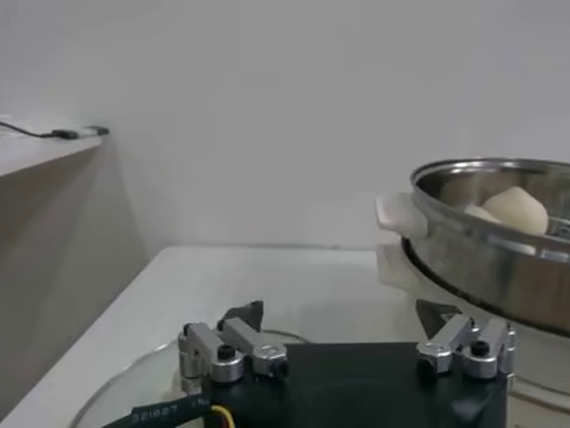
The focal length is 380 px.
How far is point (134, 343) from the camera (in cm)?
47.6
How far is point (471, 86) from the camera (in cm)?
63.0
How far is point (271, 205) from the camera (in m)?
0.71
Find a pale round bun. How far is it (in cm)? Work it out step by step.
Location: (515, 208)
Opposite edges: (497, 194), (545, 231)
Size in pixels = sqrt((545 - 497)^2 + (231 - 194)^2) = 61 px
Real size ≈ 6.6 cm
Distance from the camera = focal length * real size / size in pixels = 380 * 6.6 / 61 = 41.1 cm
